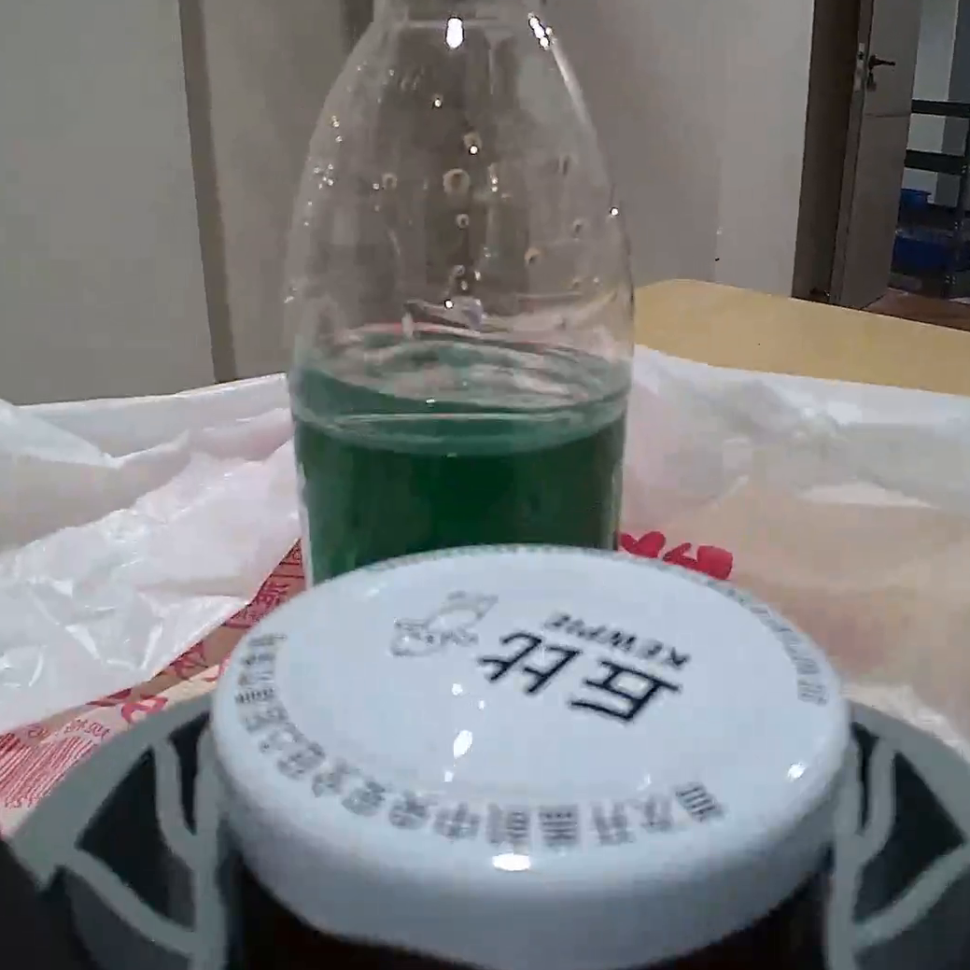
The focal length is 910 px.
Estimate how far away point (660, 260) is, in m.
2.468
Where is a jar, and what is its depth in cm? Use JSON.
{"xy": [603, 766], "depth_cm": 7.3}
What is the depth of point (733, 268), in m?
3.277
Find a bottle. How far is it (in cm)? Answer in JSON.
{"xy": [454, 265], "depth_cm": 13.9}
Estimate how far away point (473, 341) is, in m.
0.141
